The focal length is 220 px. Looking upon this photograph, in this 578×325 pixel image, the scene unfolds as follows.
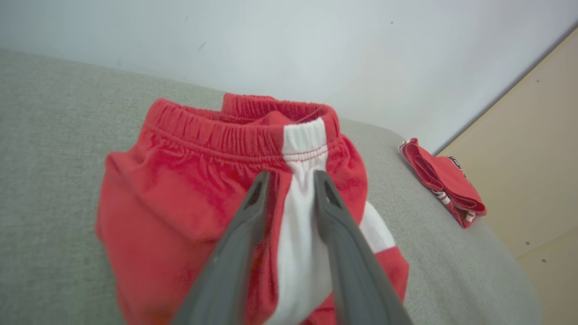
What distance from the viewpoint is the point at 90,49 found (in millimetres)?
327

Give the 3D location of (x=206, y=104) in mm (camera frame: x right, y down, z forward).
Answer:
(-94, -59, 257)

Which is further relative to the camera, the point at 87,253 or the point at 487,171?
the point at 487,171

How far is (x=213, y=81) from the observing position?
44.0 centimetres

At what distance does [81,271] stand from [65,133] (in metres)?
0.095

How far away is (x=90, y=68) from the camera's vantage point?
209 millimetres

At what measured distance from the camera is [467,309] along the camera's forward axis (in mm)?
209

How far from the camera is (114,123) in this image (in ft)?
0.546

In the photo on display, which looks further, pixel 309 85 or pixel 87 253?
pixel 309 85

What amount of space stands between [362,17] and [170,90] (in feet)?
1.378

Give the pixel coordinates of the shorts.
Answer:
[180,194]

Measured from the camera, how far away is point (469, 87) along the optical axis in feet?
2.624

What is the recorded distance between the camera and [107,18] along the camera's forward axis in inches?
12.18

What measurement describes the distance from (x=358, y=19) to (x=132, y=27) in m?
0.416

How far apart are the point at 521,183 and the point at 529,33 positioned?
546 mm

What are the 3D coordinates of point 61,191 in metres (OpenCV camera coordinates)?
(-0.121, 0.020, 0.114)

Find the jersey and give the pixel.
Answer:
[445,180]

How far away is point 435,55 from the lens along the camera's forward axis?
620 millimetres

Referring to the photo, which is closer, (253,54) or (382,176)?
(382,176)
